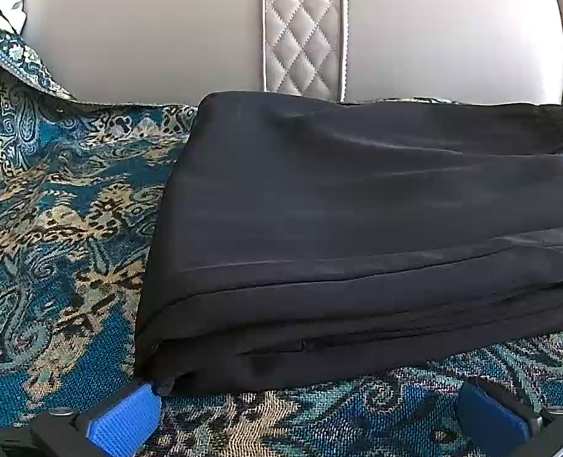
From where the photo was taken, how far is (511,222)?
0.188 m

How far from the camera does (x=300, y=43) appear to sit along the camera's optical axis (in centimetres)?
45.3

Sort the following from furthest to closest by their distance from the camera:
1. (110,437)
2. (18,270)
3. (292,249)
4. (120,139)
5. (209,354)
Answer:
(120,139), (18,270), (292,249), (209,354), (110,437)

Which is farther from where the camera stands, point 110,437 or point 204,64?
point 204,64

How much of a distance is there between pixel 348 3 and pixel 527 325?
0.398m

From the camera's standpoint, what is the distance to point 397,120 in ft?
1.016

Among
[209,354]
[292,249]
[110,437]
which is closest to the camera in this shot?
[110,437]

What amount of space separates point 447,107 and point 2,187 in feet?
1.275

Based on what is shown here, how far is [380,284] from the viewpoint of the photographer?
14.9 centimetres

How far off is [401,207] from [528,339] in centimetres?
8.3

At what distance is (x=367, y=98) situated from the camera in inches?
18.67

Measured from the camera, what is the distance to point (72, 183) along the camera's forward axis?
1.020 ft

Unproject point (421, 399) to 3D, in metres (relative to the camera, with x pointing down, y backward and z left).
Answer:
(0.058, -0.145, -0.048)

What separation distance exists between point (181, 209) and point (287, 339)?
93 millimetres

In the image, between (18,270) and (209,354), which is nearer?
(209,354)

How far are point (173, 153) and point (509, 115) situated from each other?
0.868ft

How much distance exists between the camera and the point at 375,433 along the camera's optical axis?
0.443ft

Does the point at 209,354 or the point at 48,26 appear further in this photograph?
the point at 48,26

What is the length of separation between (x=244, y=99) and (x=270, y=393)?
0.227m

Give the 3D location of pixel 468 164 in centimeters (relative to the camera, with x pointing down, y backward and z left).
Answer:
(-3.8, -24.6, -10.6)

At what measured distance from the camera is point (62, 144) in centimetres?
41.5

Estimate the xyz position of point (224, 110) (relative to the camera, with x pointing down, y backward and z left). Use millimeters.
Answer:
(-79, -300, 39)

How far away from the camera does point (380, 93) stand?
47.3cm
